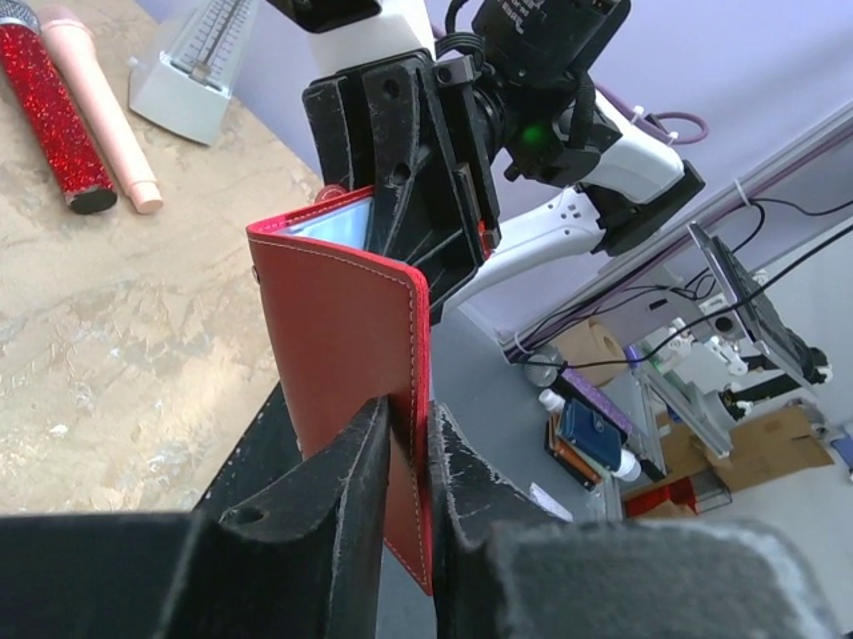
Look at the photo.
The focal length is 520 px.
To reach the card holder at 344,306, the hand has to go left.
For the fingertips to be even with the card holder at 344,306, the arm must advance 20 millimeters.
